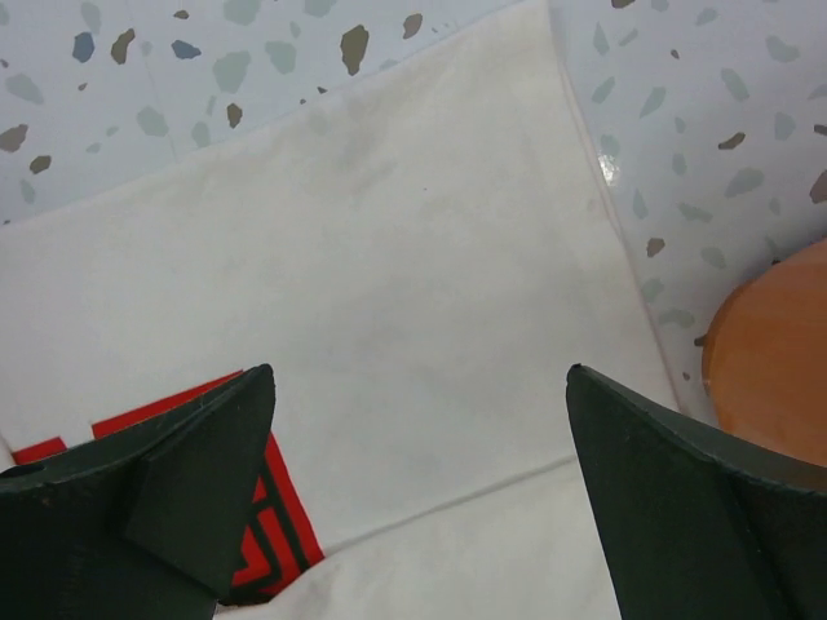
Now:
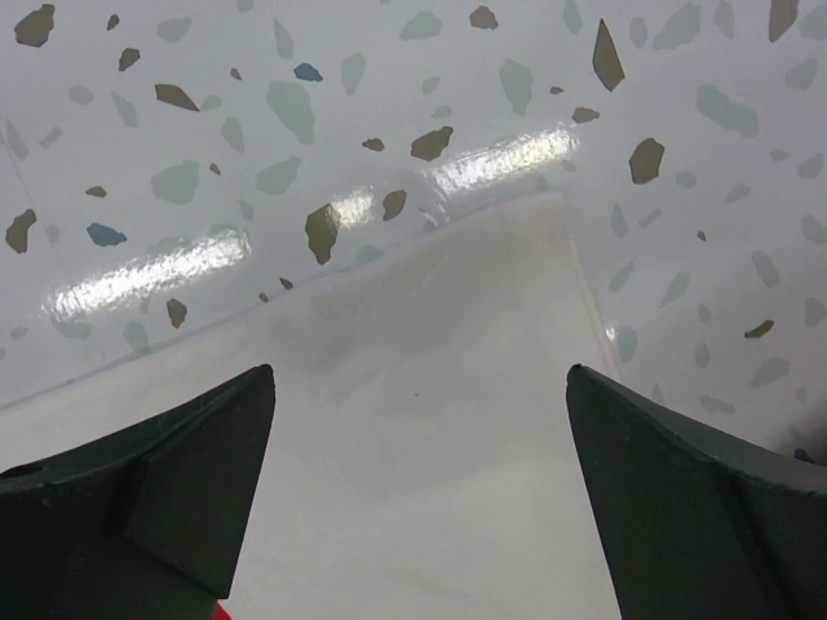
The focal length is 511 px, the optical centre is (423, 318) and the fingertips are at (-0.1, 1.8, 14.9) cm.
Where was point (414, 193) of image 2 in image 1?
[428, 15]
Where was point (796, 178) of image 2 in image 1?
[760, 3]
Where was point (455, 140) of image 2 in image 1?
out of view
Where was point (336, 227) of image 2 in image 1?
[365, 45]
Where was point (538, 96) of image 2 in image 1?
out of view
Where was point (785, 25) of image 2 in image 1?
out of view
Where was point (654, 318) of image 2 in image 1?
[634, 128]
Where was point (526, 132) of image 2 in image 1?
out of view
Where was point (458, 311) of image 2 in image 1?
[462, 115]
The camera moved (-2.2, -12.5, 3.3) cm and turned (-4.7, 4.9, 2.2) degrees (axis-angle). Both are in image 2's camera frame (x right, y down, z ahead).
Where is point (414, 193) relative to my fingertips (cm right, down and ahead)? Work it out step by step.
In image 1: (428, 15)
Lens distortion: small
With the camera's turn undone = (428, 15) rotated by (4.7, -4.9, -2.2) degrees = (370, -45)
Disparity in y = -45 - 193 = -238 px
Pixels from centre = -45 - 318 = -363 px
Depth = (focal length × move down - pixels from centre × move ahead) / disparity = (511 × (-12.5) - (-363) × 3.3) / (-238) = (-6387.5 - (-1197.9)) / (-238) = -5189.6 / (-238) = 21.8 cm
Right of the camera = (x - centre x) × depth / focal length = (414 - 423) × 21.8 / 511 = -0.4 cm
Down from the camera = (y - centre y) × depth / focal length = (193 - 318) × 21.8 / 511 = -5.3 cm
From the fingertips = (right, down, depth) - fingertips = (-0.4, -5.3, 21.8) - (-0.1, 1.8, 14.9) = (-0.3, -7.1, 6.9) cm
If I closed now, would that point be between the fingertips? no
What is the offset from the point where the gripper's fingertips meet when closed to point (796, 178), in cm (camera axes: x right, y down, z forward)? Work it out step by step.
In image 1: (760, 3)
Lens distortion: small
With the camera's turn undone = (760, 3) rotated by (4.7, -4.9, -2.2) degrees = (704, -52)
Disparity in y = -52 - 178 = -230 px
Pixels from centre = -52 - 318 = -370 px
Depth = (focal length × move down - pixels from centre × move ahead) / disparity = (511 × (-12.5) - (-370) × 3.3) / (-230) = (-6387.5 - (-1221)) / (-230) = -5166.5 / (-230) = 22.5 cm
Right of the camera ≈ 16.7 cm
Down from the camera ≈ -6.2 cm
From the fingertips = (right, down, depth) - fingertips = (16.7, -6.2, 22.5) - (-0.1, 1.8, 14.9) = (16.8, -8.0, 7.6) cm
If I closed now, would that point be between the fingertips? no
